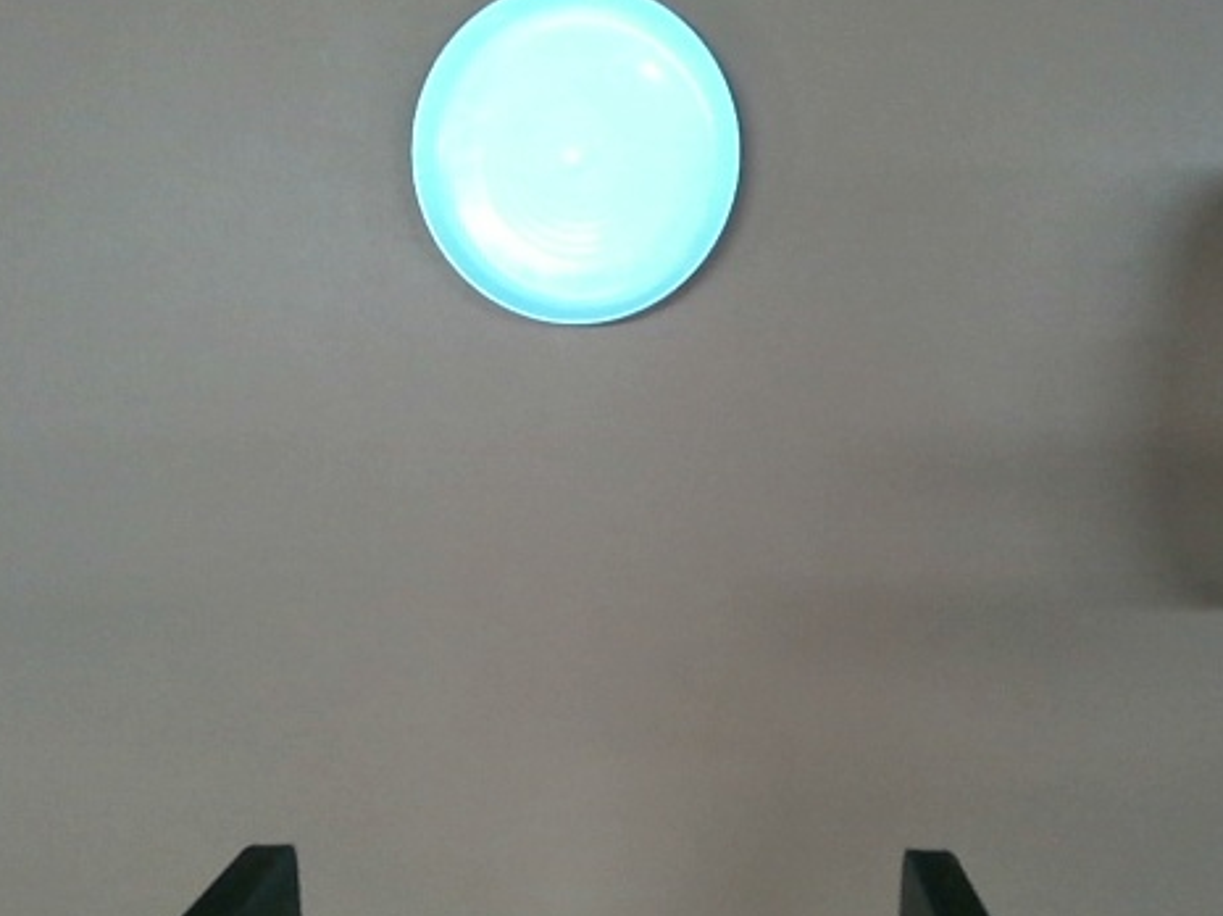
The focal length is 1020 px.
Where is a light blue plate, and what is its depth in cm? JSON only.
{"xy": [577, 153], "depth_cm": 57.9}
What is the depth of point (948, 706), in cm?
63.6
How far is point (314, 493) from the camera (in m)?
0.631
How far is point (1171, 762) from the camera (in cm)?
63.5
